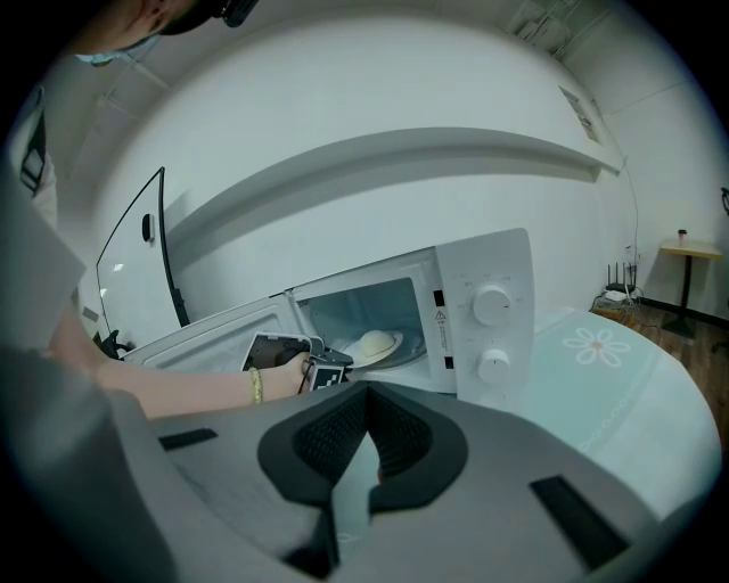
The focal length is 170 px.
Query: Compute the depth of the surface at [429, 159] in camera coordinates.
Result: ~675 mm.
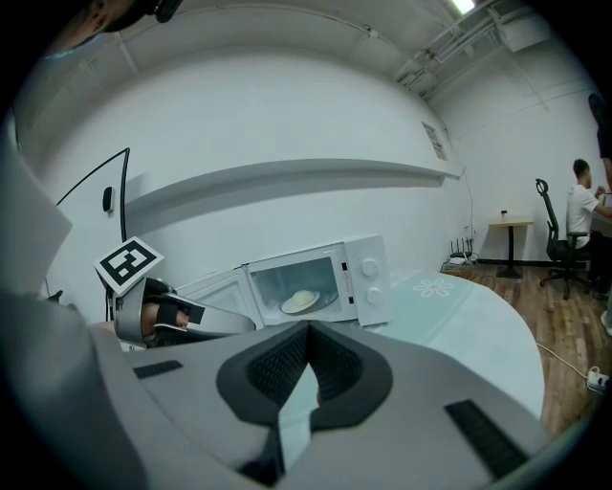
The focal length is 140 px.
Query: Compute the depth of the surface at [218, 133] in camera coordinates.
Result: ~614 mm.
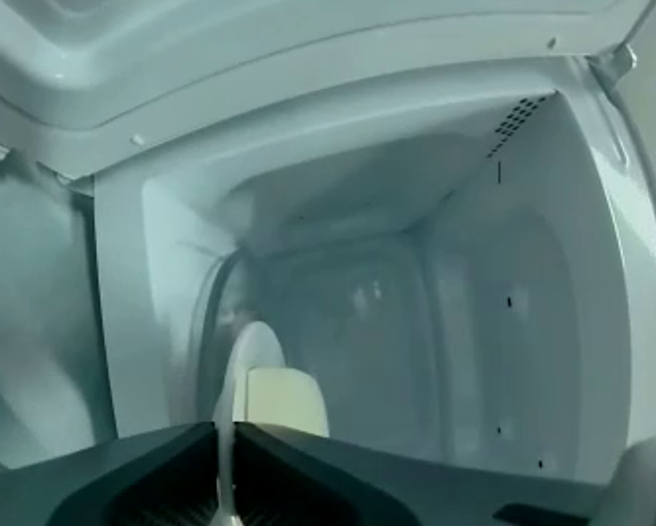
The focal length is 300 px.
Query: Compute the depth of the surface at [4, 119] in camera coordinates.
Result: ~54 mm.
